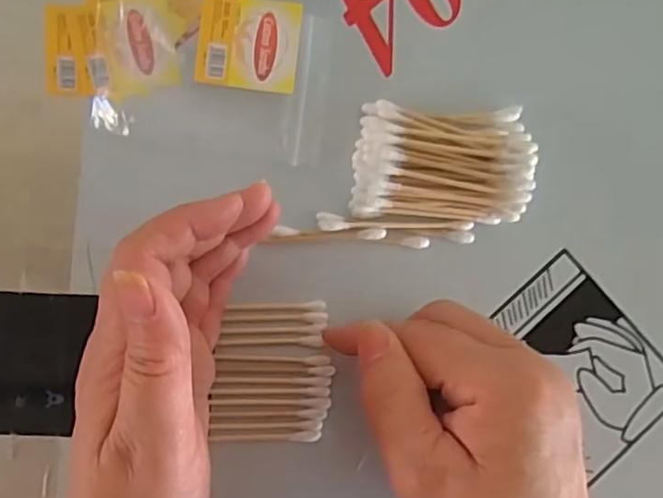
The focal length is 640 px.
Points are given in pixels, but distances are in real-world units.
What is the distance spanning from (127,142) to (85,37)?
0.165 ft

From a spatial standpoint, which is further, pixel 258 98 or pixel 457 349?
pixel 258 98

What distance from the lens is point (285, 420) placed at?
279mm

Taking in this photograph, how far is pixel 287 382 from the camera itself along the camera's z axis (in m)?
0.280

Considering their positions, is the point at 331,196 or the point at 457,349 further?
the point at 331,196

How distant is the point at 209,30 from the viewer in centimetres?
27.9

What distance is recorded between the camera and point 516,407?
220mm

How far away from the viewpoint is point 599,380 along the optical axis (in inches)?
12.25

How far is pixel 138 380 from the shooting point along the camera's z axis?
0.623 ft

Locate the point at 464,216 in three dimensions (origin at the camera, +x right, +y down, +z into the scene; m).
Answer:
(0.058, -0.014, 0.297)

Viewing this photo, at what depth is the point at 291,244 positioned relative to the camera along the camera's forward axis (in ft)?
0.947

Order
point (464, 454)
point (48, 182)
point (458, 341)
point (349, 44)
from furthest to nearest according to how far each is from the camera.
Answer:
point (349, 44) → point (48, 182) → point (458, 341) → point (464, 454)

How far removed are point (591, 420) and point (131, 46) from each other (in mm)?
269

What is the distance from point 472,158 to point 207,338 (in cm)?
13.9

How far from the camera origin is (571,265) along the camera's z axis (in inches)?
12.29

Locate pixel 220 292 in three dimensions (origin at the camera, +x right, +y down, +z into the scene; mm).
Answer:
(-47, 18, 266)

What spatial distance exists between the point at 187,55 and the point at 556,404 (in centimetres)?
20.6

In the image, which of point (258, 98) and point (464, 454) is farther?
point (258, 98)

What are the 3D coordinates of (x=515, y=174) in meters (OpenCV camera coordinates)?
(0.079, -0.032, 0.290)

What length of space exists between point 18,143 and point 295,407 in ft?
0.543

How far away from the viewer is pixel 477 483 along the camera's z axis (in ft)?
0.708

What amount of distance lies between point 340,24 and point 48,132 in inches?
5.48

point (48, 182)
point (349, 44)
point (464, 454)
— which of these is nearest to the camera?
point (464, 454)
